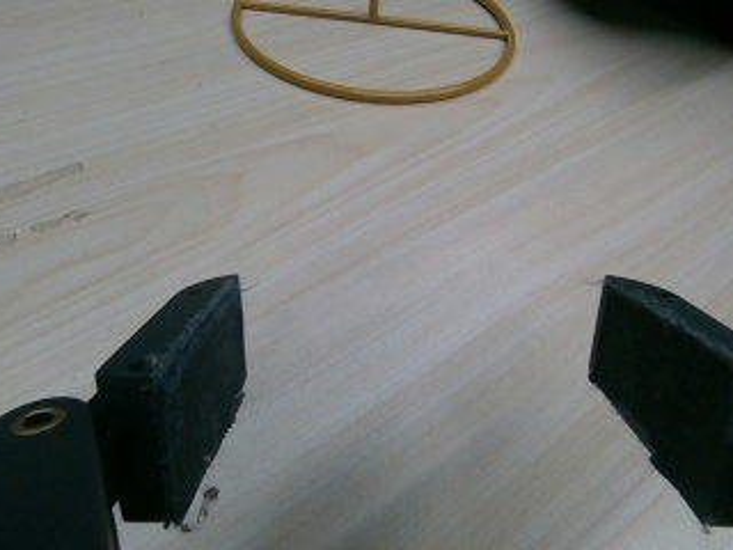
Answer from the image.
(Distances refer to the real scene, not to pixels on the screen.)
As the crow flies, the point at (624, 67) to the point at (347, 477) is 27 cm.
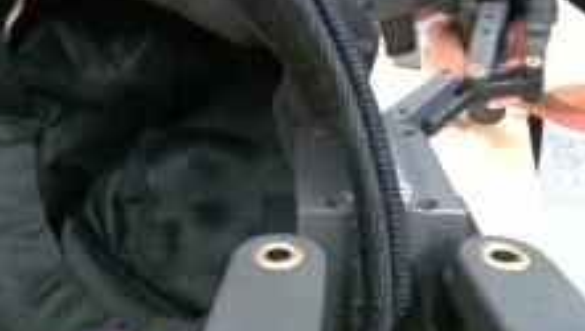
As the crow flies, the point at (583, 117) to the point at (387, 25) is 15 cm.
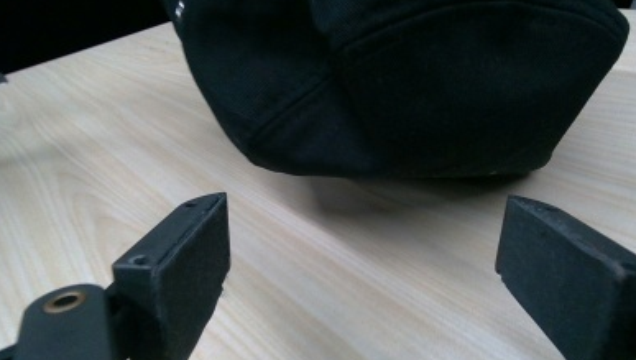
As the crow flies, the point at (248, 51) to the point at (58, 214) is 19 cm.
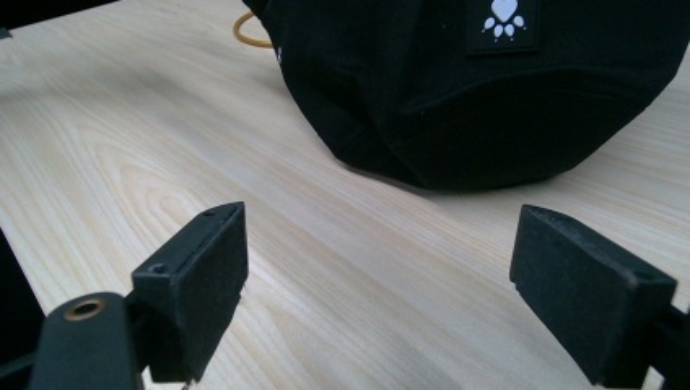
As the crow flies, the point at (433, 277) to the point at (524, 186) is 8 cm.
